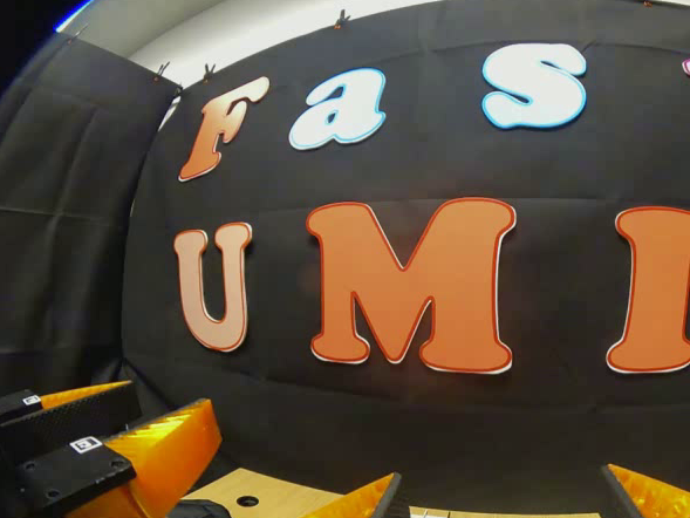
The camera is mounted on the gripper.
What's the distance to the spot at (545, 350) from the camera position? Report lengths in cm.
Approx. 48.5 cm
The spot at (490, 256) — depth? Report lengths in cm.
Approx. 52.0 cm
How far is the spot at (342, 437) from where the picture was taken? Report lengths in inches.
Approx. 26.2 in
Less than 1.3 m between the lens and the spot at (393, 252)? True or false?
True
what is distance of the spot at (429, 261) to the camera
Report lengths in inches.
Approx. 22.0 in
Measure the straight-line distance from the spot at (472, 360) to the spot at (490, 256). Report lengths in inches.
Approx. 7.3 in
